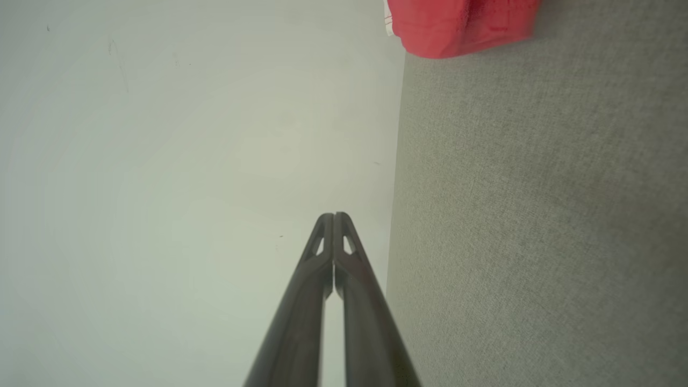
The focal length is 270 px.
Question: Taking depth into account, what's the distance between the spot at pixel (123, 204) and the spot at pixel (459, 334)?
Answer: 685 mm

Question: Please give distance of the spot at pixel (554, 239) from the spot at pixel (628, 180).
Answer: 46 mm

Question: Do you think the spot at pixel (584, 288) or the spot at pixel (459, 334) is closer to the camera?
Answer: The spot at pixel (584, 288)

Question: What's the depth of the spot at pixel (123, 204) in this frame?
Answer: 565 mm

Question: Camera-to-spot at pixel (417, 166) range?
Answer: 342 mm

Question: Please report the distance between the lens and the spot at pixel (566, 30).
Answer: 130 mm

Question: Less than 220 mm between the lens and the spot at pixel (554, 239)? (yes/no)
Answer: Yes

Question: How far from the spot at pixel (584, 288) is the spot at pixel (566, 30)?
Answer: 132 mm

